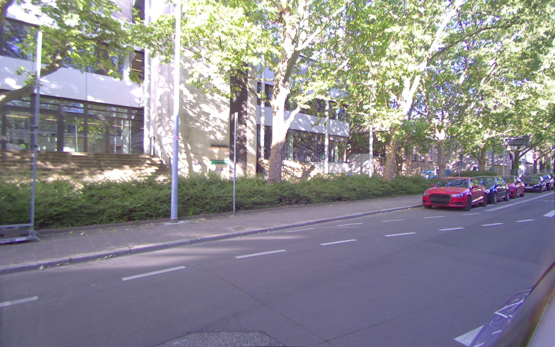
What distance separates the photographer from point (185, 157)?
16698mm

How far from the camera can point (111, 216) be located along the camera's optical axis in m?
7.24

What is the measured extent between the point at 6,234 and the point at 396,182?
1680cm

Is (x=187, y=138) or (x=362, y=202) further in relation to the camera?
(x=187, y=138)

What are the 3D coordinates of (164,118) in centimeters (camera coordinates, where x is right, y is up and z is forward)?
(-631, 288, 1652)

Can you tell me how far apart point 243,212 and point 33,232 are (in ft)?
17.7

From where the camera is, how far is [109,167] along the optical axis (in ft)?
45.0

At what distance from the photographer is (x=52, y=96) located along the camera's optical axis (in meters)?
16.8

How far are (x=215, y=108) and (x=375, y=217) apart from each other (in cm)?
1195

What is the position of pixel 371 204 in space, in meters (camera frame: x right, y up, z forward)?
(4.39, -1.49, 12.89)

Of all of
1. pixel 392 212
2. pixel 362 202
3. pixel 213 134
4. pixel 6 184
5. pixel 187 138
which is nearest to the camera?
pixel 6 184

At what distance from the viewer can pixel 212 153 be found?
17.8m

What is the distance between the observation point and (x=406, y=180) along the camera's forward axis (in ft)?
57.4

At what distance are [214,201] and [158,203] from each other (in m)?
1.69

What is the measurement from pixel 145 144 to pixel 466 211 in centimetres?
1596

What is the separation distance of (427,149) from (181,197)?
45917 millimetres

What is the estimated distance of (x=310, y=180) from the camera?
14.1 meters

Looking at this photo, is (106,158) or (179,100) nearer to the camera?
(179,100)

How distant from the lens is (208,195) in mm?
9315

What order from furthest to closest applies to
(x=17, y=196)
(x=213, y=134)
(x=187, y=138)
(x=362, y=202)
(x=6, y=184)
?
(x=213, y=134), (x=187, y=138), (x=362, y=202), (x=6, y=184), (x=17, y=196)

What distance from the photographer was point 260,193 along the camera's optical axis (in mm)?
10570

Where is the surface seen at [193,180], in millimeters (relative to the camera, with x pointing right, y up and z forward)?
(-2802, -343, 10042)

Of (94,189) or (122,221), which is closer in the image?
(122,221)
